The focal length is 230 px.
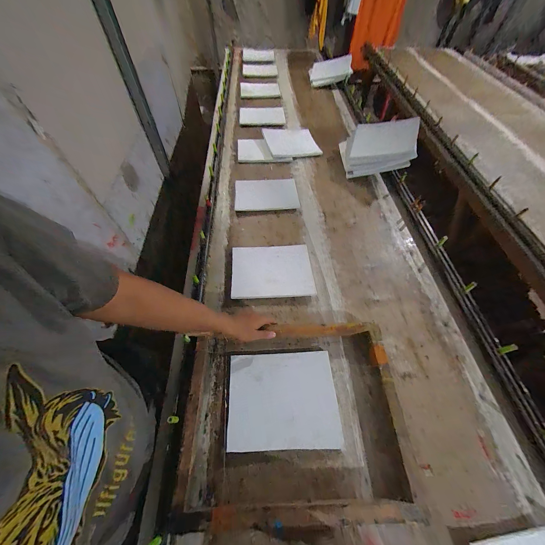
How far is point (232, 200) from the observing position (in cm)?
93.9

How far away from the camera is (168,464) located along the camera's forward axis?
503 millimetres

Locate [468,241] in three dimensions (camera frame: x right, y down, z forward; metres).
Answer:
(1.067, -0.166, 1.253)

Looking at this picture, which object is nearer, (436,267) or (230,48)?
(436,267)

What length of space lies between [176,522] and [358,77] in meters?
2.968

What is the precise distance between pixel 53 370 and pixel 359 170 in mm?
1119

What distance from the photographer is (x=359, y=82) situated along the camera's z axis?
2139 millimetres

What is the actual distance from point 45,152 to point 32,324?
1.792 ft

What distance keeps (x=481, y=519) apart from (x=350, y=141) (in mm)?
1309

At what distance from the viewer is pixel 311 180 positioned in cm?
105.0

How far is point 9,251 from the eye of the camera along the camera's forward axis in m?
0.225

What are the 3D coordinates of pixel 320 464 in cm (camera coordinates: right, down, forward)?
(10.7, 43.0, 51.5)

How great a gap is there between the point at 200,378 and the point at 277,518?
311 millimetres

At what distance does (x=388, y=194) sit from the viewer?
38.60 inches

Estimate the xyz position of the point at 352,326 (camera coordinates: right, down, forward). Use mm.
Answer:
(224, 151, 644)

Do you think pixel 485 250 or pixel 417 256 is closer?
pixel 417 256

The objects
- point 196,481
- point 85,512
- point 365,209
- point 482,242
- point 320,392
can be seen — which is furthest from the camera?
point 482,242

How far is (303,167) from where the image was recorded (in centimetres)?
105.9

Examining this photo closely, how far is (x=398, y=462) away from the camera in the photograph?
20.65 inches

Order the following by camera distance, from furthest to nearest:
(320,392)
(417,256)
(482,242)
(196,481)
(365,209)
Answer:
1. (482,242)
2. (365,209)
3. (417,256)
4. (320,392)
5. (196,481)

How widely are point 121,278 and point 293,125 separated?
117.8 centimetres

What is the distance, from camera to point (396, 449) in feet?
1.760
